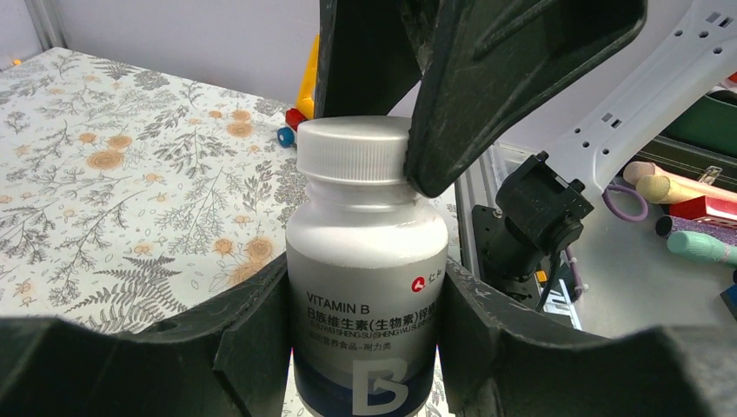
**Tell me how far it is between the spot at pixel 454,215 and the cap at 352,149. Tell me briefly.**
Estimated: 46.7 centimeters.

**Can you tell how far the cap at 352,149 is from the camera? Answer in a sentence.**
It's about 9.2 centimeters away.

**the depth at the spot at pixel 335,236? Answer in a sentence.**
It's roughly 9.9 centimeters from the lens.

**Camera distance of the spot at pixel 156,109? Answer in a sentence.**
That's 56.9 centimeters.

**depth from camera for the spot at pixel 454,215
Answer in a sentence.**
It's roughly 54.1 centimeters from the lens.

